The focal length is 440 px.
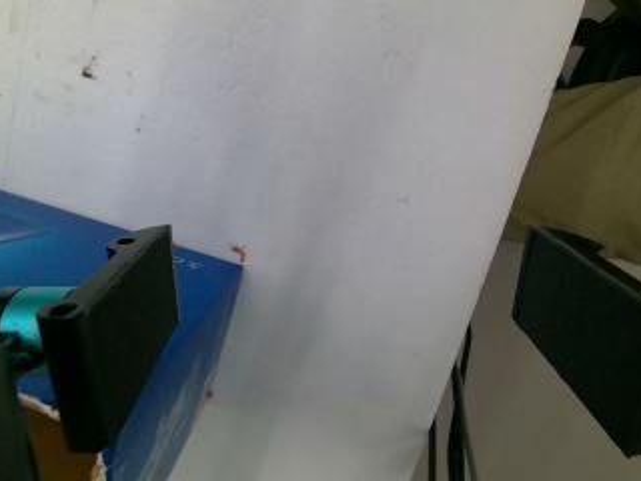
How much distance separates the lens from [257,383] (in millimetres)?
276

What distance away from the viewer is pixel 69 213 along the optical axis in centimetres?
25.8

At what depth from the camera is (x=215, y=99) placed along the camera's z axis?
24.8 centimetres

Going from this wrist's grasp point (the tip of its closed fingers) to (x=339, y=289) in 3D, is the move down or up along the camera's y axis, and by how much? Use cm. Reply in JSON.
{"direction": "down", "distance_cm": 2.2}

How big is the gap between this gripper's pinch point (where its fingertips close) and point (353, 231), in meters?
0.145

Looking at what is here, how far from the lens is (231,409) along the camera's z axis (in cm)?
28.0

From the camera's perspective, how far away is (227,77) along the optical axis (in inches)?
9.66

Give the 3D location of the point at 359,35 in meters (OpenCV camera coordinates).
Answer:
(0.021, -0.113, 0.240)

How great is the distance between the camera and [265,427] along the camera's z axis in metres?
0.281

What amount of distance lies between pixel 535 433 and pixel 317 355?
86.9cm

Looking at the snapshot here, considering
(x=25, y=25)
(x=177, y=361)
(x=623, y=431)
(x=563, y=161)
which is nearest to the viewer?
(x=623, y=431)

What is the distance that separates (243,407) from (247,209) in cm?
12.9

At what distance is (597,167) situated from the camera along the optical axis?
1.206 ft

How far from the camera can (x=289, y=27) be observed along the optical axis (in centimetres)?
24.0

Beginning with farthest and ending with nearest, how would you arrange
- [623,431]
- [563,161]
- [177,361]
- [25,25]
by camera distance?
[563,161] > [25,25] > [177,361] > [623,431]

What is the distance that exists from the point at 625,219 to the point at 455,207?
8.48 inches

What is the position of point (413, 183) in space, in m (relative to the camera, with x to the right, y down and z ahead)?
(0.053, -0.033, 0.252)

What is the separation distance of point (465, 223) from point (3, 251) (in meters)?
0.234

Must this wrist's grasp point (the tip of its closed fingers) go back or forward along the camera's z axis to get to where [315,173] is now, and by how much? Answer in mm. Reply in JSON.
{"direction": "forward", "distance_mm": 139}

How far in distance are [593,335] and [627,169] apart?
35.5cm

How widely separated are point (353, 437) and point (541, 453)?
0.867 m

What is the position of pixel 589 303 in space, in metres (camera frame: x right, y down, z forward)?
(0.052, 0.012, 0.085)

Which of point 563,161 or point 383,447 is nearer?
point 383,447

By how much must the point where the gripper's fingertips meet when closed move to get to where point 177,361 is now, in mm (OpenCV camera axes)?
(-62, 39, 52)

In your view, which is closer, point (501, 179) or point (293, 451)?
point (501, 179)

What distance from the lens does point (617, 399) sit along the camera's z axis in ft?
0.256
